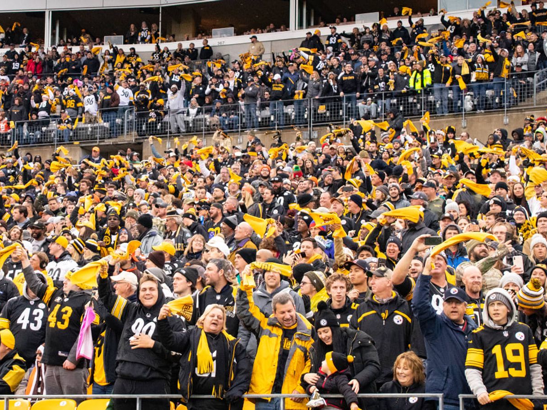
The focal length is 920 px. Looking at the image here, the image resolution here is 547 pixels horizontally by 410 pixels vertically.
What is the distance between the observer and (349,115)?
72.1 ft

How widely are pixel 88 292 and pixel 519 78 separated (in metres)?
14.6

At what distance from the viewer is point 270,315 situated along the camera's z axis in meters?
7.59

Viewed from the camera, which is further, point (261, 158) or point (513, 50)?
point (513, 50)

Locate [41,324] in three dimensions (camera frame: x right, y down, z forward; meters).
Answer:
(-2.20, 1.13, 8.68)

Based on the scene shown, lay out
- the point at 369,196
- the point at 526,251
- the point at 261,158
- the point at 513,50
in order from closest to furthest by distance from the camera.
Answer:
the point at 526,251, the point at 369,196, the point at 261,158, the point at 513,50

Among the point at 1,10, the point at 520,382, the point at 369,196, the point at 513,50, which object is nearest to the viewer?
the point at 520,382

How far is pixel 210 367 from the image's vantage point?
278 inches

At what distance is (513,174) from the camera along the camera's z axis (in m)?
14.2

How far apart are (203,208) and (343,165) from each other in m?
3.08

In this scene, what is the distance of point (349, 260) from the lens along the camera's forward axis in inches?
331

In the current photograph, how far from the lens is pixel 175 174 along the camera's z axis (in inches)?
664

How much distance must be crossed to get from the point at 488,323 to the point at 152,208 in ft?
23.6

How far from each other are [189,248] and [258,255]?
5.72ft

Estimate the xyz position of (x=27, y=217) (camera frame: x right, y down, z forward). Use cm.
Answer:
(-396, 19, 1471)

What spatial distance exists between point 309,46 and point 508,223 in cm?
1776

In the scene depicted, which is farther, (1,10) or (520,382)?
(1,10)

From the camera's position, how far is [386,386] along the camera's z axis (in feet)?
22.8

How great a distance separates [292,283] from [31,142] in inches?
746

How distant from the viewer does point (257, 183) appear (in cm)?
1412

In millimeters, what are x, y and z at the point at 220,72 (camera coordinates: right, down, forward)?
(-1484, -3701, 25732)

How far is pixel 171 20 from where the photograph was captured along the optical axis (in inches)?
1333

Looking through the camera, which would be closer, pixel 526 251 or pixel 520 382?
pixel 520 382
